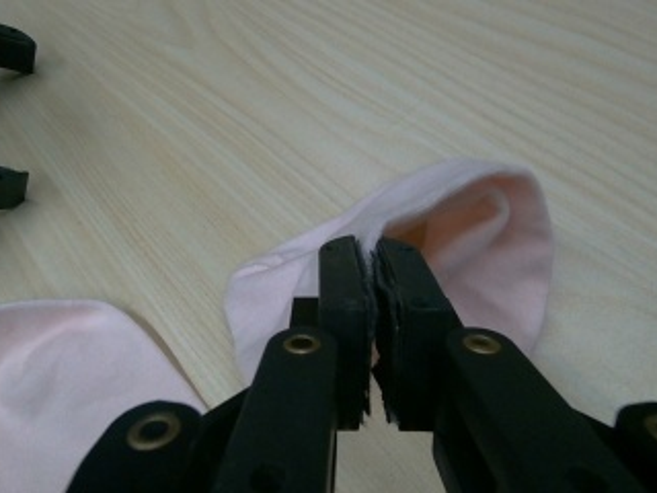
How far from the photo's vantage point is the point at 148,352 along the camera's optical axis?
17.8cm

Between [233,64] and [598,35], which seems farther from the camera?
[233,64]

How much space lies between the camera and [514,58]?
20.9 centimetres

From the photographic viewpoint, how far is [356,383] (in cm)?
7.9

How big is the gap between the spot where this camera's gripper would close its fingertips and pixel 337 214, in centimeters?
8.1

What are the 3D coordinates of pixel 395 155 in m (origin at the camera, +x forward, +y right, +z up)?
(0.198, 0.030, 0.041)

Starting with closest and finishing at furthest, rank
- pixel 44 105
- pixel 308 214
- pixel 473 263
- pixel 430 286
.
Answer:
pixel 430 286 → pixel 473 263 → pixel 308 214 → pixel 44 105

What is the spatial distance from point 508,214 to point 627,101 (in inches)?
3.55

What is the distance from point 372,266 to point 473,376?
0.05m

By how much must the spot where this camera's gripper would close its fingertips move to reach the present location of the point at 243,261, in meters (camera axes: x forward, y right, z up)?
(0.075, -0.044, 0.000)

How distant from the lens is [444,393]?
0.07 meters

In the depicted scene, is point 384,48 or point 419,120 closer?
point 419,120

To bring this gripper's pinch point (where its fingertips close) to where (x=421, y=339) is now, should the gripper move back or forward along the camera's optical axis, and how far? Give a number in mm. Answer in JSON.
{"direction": "back", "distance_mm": 36}

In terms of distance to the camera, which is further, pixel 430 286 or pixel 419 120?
pixel 419 120

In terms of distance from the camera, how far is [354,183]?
0.641 ft

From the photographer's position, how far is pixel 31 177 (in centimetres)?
22.9

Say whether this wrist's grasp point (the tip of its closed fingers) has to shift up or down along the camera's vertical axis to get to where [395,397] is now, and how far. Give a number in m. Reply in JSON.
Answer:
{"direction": "down", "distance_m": 0.020}

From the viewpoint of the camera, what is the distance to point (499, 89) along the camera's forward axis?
204mm

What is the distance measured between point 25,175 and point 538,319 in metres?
0.23

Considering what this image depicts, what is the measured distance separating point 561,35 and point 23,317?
278 mm

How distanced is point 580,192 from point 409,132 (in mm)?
74

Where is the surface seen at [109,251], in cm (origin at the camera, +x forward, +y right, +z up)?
(20.2, -10.0, -0.2)

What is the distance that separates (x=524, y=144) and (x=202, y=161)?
147 millimetres

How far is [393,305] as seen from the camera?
0.270 ft

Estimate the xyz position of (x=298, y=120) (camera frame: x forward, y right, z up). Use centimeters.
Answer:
(21.5, -1.4, 6.1)

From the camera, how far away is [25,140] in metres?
0.24

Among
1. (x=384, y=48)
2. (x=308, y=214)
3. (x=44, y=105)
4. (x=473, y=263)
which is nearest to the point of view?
(x=473, y=263)
